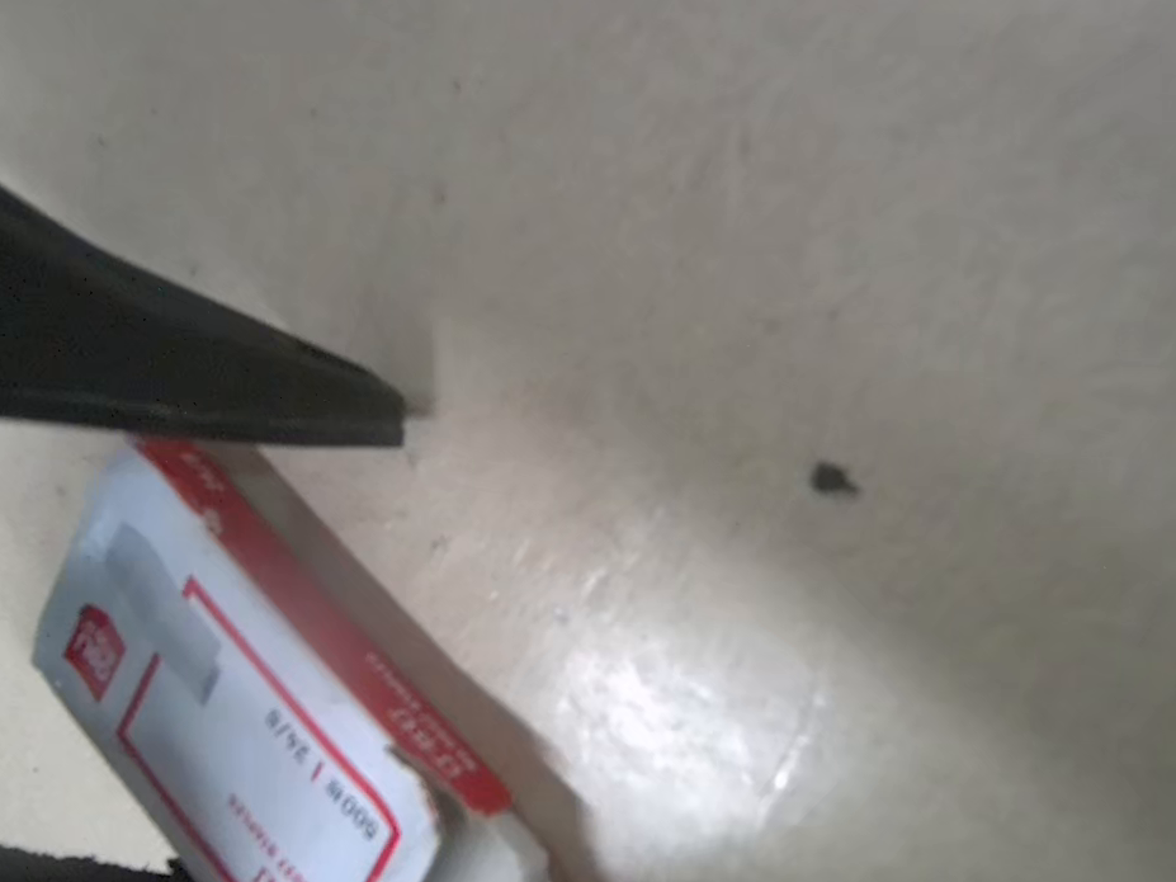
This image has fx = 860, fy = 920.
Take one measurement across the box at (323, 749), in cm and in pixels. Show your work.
Actual span ≈ 3.9 cm
Edge pixels: (188, 871), (404, 678)
Span in the image = √((404 − 188)² + (871 − 678)²) = 290 px
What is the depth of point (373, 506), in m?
0.112
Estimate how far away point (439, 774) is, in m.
0.099
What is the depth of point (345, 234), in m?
0.111
